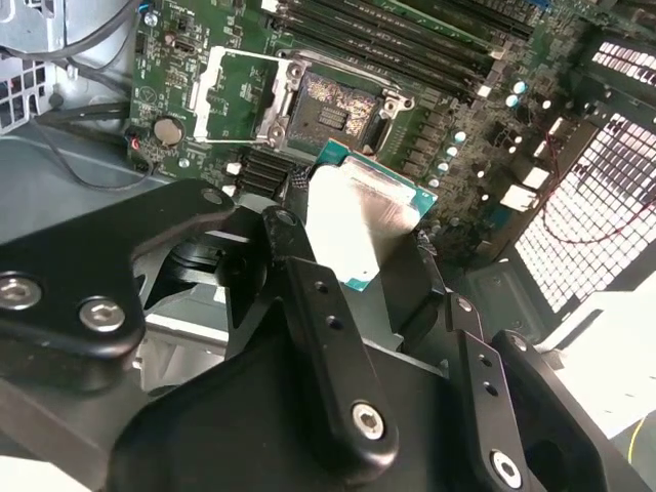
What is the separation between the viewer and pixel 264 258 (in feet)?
0.341

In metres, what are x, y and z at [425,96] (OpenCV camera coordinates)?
(0.071, -0.105, 0.288)

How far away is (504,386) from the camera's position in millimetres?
87

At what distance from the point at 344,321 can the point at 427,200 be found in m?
0.076

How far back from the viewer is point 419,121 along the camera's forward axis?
0.298 m

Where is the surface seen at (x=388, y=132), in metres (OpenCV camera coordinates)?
(0.046, -0.081, 0.297)

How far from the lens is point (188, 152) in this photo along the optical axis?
0.317 m

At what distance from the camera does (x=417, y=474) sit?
65 mm

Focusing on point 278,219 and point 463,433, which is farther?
point 278,219

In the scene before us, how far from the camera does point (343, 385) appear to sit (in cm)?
6.5

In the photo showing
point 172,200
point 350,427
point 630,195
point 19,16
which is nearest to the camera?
point 350,427

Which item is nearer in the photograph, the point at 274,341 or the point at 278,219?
the point at 274,341

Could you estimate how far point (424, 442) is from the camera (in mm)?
71

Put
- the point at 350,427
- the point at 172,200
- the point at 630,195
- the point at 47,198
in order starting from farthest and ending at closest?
1. the point at 47,198
2. the point at 630,195
3. the point at 172,200
4. the point at 350,427

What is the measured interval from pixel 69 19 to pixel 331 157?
0.856 feet

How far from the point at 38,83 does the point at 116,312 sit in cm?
30.8

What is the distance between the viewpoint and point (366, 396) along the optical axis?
0.215ft

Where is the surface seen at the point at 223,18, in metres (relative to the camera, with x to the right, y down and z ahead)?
(-0.066, -0.147, 0.263)

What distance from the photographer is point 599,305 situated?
0.221 m

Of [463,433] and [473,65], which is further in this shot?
[473,65]

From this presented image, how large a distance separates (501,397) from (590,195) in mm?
227

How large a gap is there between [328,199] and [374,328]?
0.528ft

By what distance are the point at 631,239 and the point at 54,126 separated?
403 millimetres
